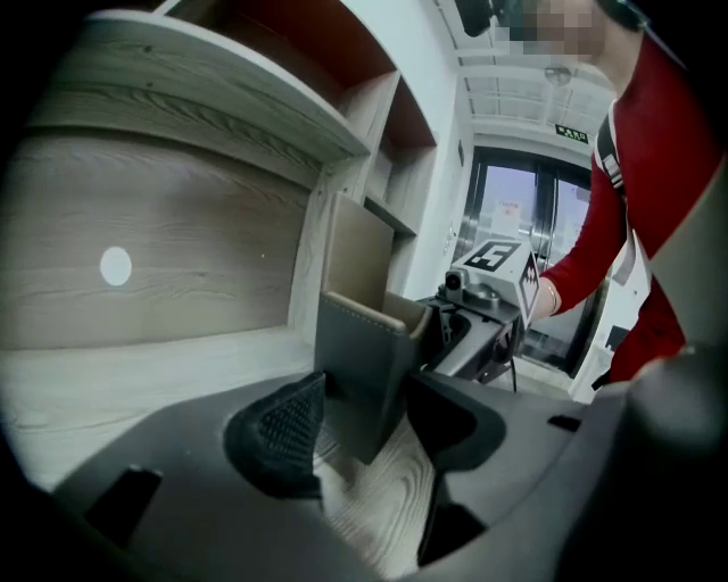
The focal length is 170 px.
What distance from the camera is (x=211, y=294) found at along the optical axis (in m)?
0.213

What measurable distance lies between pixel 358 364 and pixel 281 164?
30.6 centimetres

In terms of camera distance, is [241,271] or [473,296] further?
[241,271]

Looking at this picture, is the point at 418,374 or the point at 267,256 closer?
the point at 418,374

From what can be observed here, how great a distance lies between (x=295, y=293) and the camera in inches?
12.62

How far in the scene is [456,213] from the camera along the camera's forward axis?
1565 mm

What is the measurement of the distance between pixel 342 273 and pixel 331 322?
0.098 ft

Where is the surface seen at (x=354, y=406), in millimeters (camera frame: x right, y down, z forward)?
(-6, 69, 90)

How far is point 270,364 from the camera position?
219mm

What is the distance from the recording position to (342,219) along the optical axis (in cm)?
9.5

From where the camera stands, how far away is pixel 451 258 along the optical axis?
6.049 ft

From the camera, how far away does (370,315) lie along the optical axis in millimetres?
80

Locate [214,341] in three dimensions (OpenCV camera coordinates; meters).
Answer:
(-0.239, 0.082, 0.215)

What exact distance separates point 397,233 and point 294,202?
29.1 centimetres

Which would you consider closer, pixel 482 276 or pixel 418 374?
pixel 418 374

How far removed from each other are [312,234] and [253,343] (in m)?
0.212

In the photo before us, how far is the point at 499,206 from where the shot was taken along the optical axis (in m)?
1.625

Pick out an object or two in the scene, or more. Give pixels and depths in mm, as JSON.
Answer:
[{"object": "box", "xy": [362, 362], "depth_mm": 84}]
